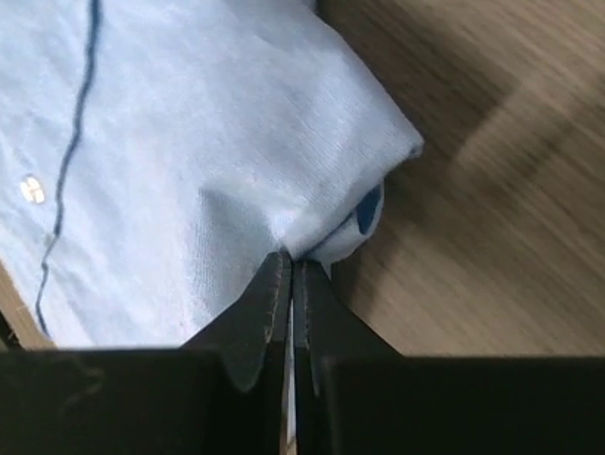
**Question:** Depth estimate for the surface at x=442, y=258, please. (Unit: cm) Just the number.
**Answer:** 15.9

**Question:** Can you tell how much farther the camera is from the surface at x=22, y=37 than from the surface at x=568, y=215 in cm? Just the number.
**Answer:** 7.6

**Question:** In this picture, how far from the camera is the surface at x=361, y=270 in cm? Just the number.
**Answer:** 18.0

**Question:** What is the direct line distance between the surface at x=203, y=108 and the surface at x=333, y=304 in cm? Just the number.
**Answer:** 7.0

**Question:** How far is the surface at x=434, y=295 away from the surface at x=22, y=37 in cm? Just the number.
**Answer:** 17.3

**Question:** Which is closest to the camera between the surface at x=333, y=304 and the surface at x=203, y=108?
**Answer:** surface at x=333, y=304

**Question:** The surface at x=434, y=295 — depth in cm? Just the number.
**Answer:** 16.4

